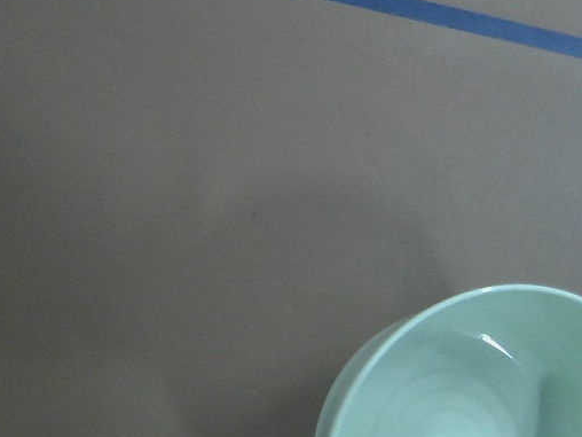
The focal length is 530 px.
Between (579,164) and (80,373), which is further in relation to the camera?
(579,164)

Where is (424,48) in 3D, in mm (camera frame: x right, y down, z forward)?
(58, -74, 232)

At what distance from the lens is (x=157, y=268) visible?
203 mm

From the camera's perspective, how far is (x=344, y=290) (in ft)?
0.714

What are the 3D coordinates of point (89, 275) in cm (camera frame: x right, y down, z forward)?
(-7.5, 2.1, 19.8)

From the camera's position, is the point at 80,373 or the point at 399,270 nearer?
the point at 80,373

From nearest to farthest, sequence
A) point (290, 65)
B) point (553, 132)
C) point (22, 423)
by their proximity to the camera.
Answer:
point (22, 423), point (290, 65), point (553, 132)

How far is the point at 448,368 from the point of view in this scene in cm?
21.2

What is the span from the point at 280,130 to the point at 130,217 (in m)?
0.069

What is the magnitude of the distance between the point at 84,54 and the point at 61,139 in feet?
0.112

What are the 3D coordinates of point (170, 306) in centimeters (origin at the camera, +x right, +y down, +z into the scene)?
(-4.6, 3.4, 20.3)

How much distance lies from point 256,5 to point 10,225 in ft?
0.422

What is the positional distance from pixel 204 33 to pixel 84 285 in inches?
4.28

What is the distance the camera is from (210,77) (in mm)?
212

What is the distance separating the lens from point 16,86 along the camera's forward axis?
19.7 cm

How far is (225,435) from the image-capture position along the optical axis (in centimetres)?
20.5

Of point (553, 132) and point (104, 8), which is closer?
point (104, 8)

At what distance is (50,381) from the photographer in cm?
19.3

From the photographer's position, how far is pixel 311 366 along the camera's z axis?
21.3 centimetres

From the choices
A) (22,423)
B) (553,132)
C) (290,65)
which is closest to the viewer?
(22,423)

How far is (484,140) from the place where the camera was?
235 mm

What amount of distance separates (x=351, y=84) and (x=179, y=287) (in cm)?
10.9

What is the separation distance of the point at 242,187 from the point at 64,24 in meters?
0.092
